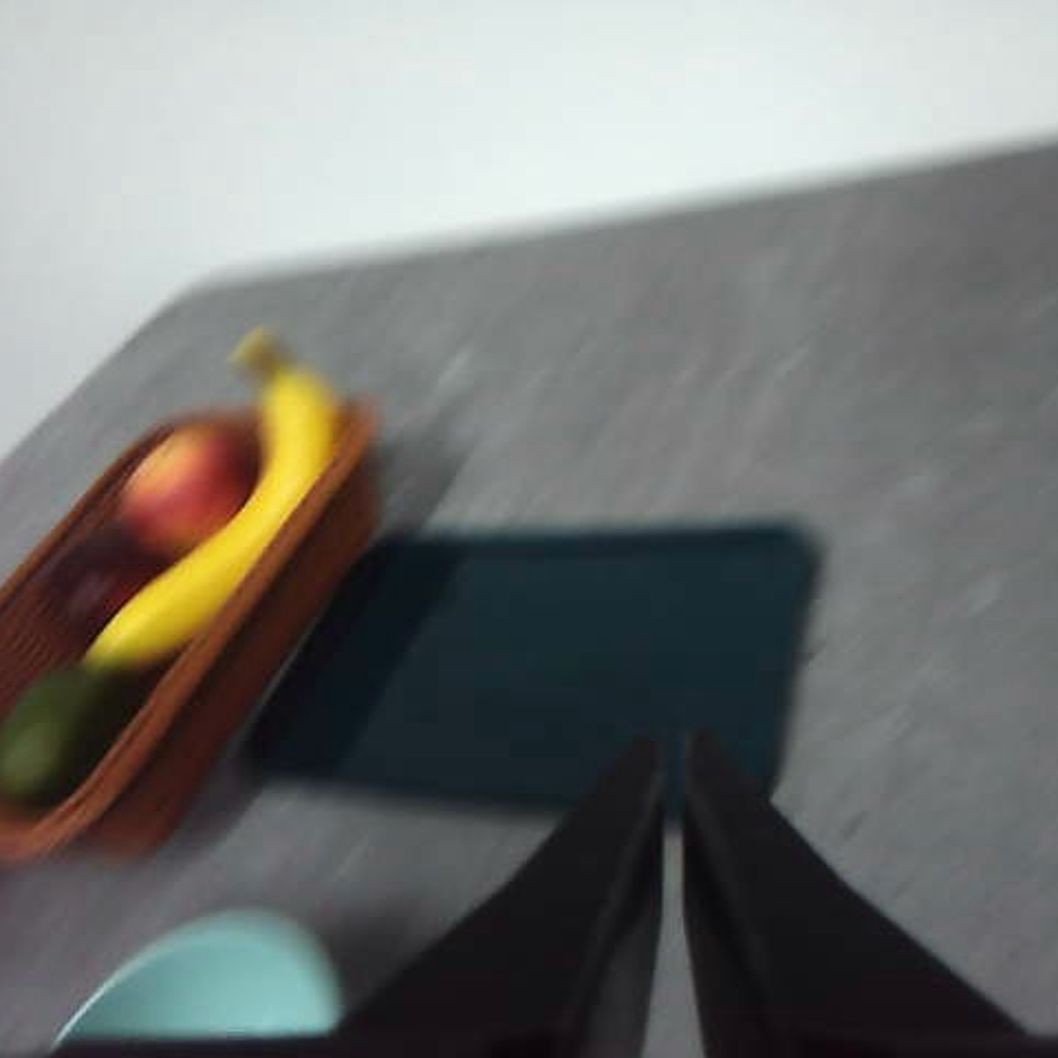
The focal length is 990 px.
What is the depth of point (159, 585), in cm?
52.7
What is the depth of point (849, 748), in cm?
38.6
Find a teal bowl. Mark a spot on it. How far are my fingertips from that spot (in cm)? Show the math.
Where the fingertips would meet: at (675, 764), depth ~ 12.3 cm
Teal bowl: at (236, 970), depth ~ 35.8 cm
Forward = object depth - fingertip depth = 35.8 - 12.3 = 23.5 cm
Right of the fingertips ~ -15.5 cm
Down from the fingertips ~ 13.0 cm
Straight-line distance = sqrt(forward**2 + right**2 + down**2) = sqrt(23.5**2 + (-15.5)**2 + 13.0**2) = 31.0 cm
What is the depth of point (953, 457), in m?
0.479
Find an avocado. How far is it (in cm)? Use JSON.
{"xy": [65, 721], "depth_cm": 46.6}
